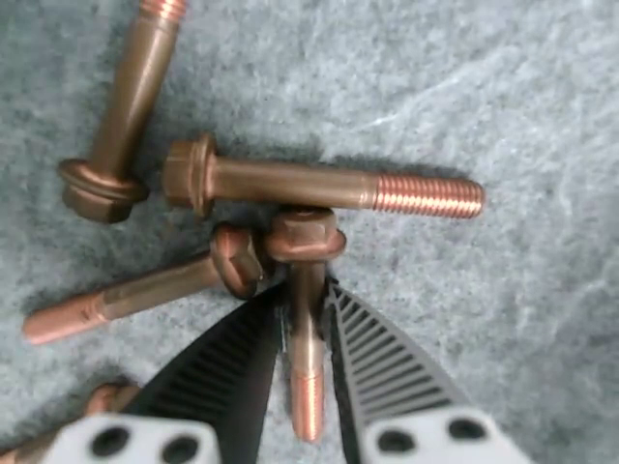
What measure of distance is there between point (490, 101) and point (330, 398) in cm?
9.4

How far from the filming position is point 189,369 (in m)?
0.090

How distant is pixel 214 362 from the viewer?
93mm

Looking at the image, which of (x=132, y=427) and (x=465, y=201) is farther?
(x=465, y=201)

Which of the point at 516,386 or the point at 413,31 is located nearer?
the point at 413,31

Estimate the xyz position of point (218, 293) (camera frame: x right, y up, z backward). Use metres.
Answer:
(-0.026, -0.017, -0.121)

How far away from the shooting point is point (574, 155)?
0.107m

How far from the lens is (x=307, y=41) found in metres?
0.100

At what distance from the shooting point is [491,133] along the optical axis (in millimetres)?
106

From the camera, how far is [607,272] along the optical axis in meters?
0.116

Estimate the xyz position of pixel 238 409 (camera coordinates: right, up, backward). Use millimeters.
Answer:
(-14, -35, -87)

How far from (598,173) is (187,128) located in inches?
4.01

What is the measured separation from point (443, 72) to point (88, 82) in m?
0.083

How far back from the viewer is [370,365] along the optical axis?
0.090 metres

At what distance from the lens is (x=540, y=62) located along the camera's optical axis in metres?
0.100

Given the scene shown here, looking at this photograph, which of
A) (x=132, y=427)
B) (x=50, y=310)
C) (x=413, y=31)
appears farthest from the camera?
(x=50, y=310)

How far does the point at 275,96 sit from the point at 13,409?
127 millimetres

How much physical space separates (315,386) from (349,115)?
75mm

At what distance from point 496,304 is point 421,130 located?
53mm

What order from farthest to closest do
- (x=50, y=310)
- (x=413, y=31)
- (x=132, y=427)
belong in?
(x=50, y=310) → (x=413, y=31) → (x=132, y=427)

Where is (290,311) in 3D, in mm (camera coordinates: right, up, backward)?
(-5, -21, -117)

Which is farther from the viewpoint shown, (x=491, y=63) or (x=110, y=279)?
(x=110, y=279)

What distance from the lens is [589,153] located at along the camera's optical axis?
106 mm
